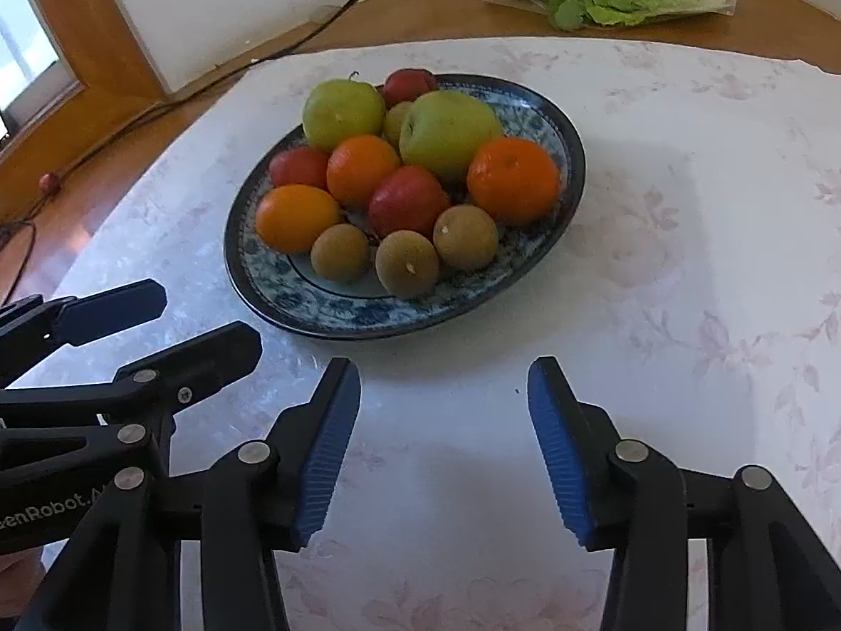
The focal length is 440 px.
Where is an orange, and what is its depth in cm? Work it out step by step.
Position in the image: (514, 176)
Edge pixels: (477, 151), (551, 208)
Size in pixels = √((551 − 477)² + (208 − 151)²) = 93 px
True size ≈ 3.6 cm
Distance = focal length × true size ÷ size in pixels = 440 × 3.6 ÷ 93 = 17.0 cm
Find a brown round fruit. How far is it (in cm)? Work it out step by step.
Position in the image: (407, 267)
Edge pixels: (407, 230), (407, 298)
Size in pixels = 298 − 230 = 68 px
True size ≈ 2.5 cm
Distance = focal length × true size ÷ size in pixels = 440 × 2.5 ÷ 68 = 16.2 cm
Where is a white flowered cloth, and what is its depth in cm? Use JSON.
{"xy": [767, 280], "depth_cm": 14.2}
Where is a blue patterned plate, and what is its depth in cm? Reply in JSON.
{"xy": [280, 286], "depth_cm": 18.3}
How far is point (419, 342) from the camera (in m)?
0.162
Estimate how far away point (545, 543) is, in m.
0.109
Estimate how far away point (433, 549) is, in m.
0.114
